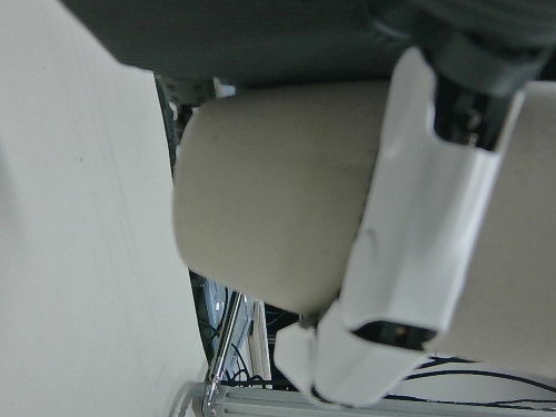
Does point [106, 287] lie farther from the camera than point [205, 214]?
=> Yes.
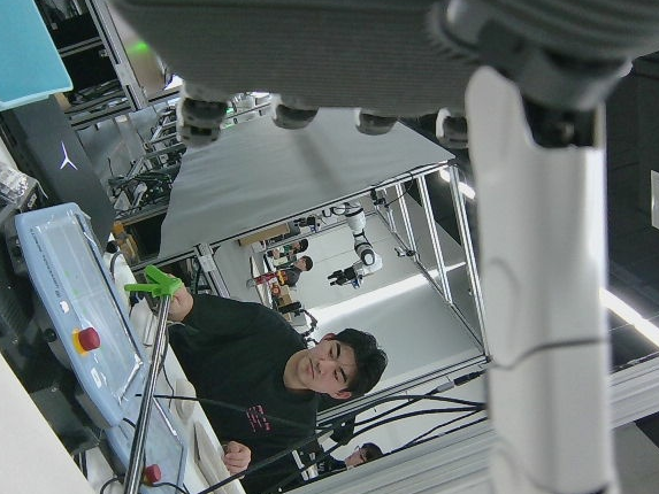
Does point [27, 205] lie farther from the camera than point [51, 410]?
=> Yes.
